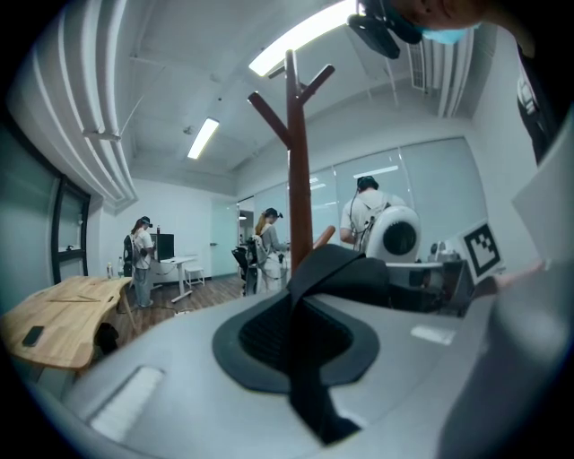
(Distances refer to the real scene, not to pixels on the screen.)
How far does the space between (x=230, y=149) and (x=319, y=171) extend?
8.108 ft

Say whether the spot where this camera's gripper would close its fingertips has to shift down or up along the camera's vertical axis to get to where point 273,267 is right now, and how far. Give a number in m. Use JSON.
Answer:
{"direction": "down", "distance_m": 0.524}

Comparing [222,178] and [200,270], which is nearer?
[200,270]

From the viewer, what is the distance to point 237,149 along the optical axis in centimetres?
323.6

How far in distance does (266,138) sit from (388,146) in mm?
2637

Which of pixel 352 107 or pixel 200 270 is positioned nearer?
pixel 352 107

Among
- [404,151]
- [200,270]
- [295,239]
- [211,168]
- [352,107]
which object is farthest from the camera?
[211,168]

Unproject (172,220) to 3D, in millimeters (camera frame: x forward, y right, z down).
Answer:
(2928, -3020, -178)

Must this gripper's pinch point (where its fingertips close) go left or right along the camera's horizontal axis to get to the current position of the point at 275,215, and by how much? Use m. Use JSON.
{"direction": "left", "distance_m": 0.189}

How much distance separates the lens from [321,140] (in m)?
2.51

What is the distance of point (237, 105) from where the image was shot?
1.90 m

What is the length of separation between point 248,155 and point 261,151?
43.3 cm

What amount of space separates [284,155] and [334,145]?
125.6 centimetres

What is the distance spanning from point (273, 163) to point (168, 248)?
10.310ft

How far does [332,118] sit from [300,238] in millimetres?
3273

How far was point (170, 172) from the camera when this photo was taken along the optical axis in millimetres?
2910

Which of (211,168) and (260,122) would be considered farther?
(211,168)

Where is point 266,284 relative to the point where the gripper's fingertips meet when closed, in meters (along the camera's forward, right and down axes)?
(1.765, -0.314, 0.792)

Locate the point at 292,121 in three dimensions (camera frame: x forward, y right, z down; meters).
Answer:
(0.192, 0.008, -0.176)

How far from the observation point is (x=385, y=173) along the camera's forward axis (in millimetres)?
1794

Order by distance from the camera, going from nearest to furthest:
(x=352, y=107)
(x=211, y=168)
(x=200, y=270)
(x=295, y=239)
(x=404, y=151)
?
1. (x=295, y=239)
2. (x=404, y=151)
3. (x=352, y=107)
4. (x=200, y=270)
5. (x=211, y=168)

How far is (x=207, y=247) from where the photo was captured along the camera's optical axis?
3.58 metres

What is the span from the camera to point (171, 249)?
226.8 cm

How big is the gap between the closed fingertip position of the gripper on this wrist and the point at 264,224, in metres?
1.90

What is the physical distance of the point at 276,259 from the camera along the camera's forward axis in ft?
6.20

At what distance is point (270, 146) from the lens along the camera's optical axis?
328.9 cm

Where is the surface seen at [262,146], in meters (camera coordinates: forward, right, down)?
(3.250, -0.673, -2.131)
